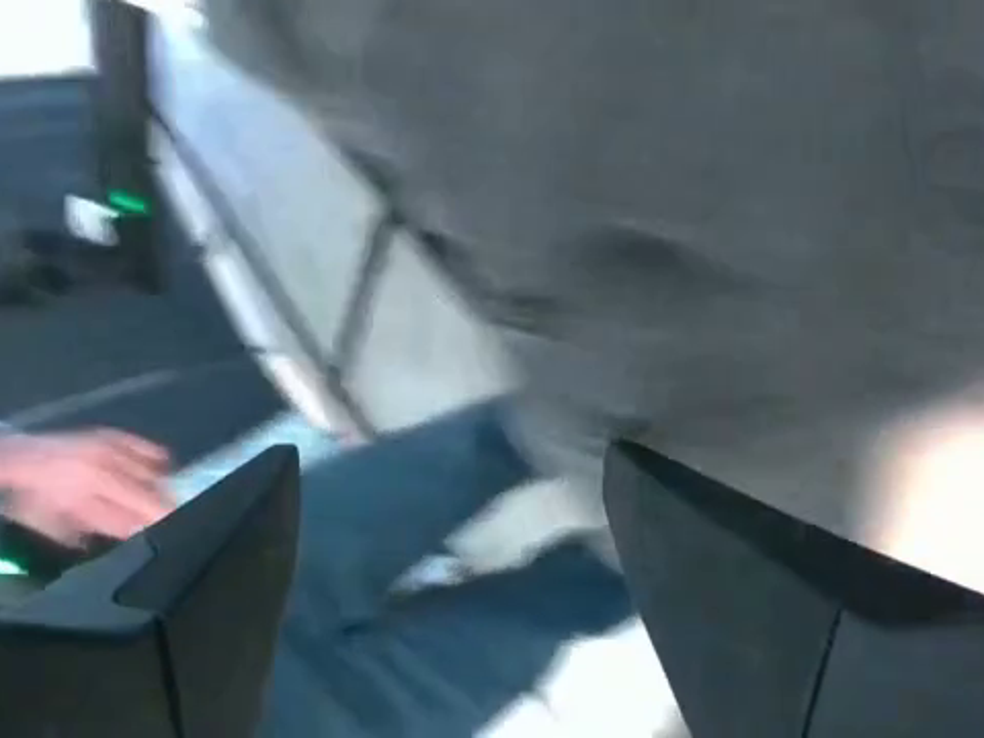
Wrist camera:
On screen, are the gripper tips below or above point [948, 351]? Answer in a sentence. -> The gripper tips appear below point [948, 351] in the photo.
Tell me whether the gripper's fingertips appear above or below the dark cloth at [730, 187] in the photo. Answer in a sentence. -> The gripper's fingertips appear below the dark cloth at [730, 187] in the photo.
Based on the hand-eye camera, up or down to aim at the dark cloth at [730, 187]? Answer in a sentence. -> That's a move up.
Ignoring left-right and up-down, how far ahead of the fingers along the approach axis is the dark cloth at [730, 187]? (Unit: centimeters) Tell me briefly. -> Around 2.8 cm to go.
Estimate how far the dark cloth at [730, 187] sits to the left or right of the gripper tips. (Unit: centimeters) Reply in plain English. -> Roughly 4.8 cm to the right for the dark cloth at [730, 187].
